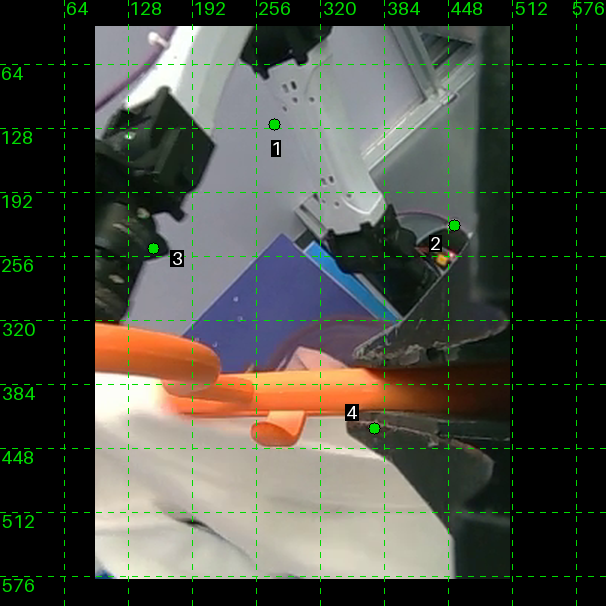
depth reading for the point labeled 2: 813 millimeters
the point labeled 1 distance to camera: 940 millimeters
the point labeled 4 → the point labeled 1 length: 883 millimeters
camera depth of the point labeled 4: 111 millimeters
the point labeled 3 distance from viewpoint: 419 millimeters
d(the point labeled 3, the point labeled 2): 507 millimeters
